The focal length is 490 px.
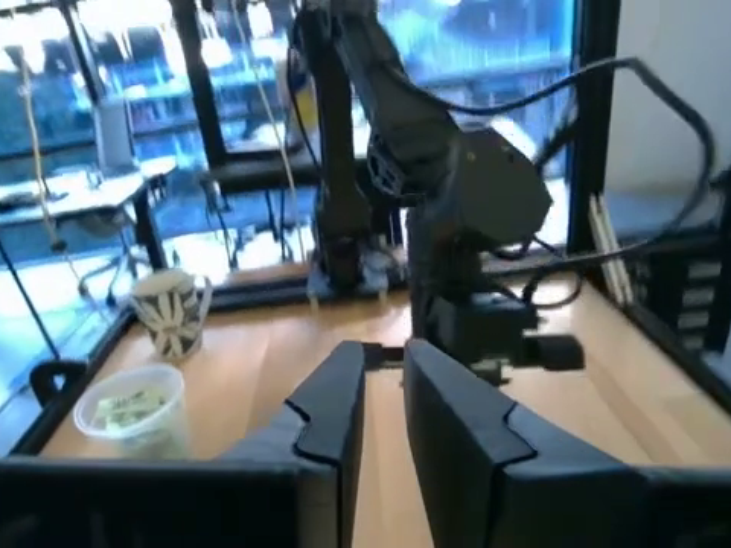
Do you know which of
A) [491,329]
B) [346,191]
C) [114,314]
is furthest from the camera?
[114,314]

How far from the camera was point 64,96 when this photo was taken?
2.980 metres

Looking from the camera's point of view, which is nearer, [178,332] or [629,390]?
[629,390]

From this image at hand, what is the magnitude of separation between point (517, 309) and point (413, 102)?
0.205 meters

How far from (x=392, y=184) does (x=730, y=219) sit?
0.653 metres

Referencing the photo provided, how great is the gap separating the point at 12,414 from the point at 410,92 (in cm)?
229.1

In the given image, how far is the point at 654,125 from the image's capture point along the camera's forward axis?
30.41 inches

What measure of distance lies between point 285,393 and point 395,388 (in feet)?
0.428

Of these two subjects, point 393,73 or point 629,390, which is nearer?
point 393,73

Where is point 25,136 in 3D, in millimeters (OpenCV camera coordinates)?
(-2231, -905, 3023)

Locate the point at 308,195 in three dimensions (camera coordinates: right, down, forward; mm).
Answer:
(-122, -164, 1027)

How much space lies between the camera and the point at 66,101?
2991 millimetres

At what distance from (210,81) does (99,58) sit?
2526mm

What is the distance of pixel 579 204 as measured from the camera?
0.754 meters

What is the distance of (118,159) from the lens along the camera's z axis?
259.5cm

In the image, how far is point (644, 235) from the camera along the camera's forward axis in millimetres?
816

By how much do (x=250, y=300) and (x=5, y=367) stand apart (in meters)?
2.258

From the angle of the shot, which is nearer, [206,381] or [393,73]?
[393,73]

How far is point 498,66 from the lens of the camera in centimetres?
308.7

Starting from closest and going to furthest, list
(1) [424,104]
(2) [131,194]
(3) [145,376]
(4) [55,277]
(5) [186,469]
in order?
(5) [186,469] < (1) [424,104] < (3) [145,376] < (2) [131,194] < (4) [55,277]

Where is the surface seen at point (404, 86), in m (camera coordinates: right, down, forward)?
(0.032, -0.163, 0.431)

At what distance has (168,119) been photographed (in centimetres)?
310.0

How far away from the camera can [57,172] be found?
10.315 ft
